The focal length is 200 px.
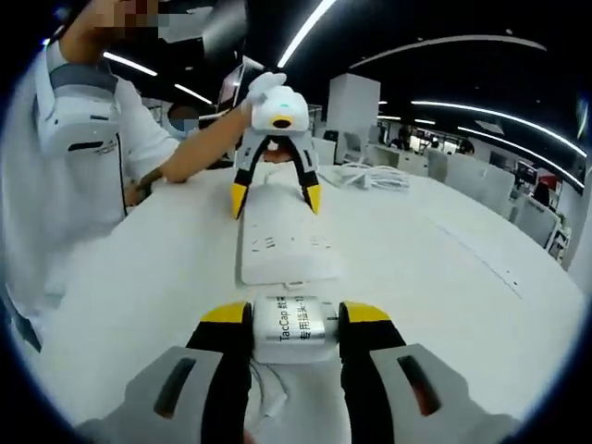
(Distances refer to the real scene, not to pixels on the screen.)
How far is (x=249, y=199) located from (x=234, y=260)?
112mm

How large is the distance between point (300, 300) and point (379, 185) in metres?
0.487

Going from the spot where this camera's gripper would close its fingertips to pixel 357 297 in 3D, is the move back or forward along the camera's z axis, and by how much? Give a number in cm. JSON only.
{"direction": "forward", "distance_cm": 3.0}

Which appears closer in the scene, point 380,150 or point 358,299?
point 358,299

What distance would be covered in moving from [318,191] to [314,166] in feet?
0.132

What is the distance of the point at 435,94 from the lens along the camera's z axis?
3.221 meters

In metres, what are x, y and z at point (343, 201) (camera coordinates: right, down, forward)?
(0.095, -0.040, 0.376)

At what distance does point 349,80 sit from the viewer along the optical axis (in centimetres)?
392.0

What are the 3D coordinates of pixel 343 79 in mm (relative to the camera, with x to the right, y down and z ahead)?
(1253, -3713, 3985)

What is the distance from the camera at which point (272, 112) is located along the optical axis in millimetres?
210

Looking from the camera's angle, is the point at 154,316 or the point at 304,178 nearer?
the point at 154,316

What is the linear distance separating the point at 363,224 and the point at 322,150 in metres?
2.144

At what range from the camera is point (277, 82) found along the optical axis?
0.683 feet

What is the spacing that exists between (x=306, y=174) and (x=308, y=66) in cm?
538.6

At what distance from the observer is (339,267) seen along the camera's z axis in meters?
0.191

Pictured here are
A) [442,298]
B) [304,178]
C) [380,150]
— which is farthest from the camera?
[380,150]

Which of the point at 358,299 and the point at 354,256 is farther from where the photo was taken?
the point at 354,256

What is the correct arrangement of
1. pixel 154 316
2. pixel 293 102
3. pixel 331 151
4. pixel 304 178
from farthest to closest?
pixel 331 151
pixel 304 178
pixel 293 102
pixel 154 316

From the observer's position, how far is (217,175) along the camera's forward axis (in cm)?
49.8

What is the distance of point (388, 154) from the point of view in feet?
9.808

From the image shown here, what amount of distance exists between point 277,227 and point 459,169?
4.117ft

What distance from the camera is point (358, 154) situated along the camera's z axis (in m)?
3.058

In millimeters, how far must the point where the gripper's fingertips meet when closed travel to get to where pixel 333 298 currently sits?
37

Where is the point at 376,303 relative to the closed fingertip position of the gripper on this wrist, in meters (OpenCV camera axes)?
(0.060, 0.017, 0.022)

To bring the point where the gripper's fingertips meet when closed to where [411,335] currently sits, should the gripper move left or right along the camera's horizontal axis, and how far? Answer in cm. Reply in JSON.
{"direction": "right", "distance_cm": 8.1}

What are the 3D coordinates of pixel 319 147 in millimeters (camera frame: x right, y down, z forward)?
(288, -888, 2212)

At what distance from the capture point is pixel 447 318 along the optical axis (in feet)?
0.407
